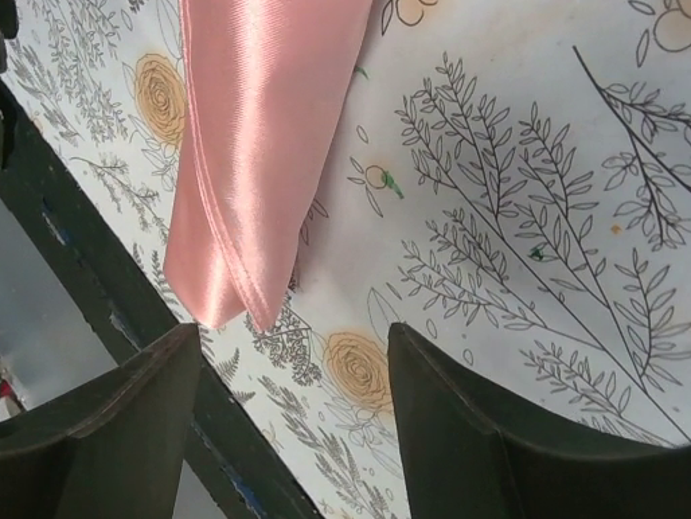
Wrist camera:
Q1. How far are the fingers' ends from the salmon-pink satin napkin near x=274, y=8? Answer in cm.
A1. ~8.5 cm

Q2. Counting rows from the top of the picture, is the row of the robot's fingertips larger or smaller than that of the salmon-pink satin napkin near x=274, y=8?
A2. larger

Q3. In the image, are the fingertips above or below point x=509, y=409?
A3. above

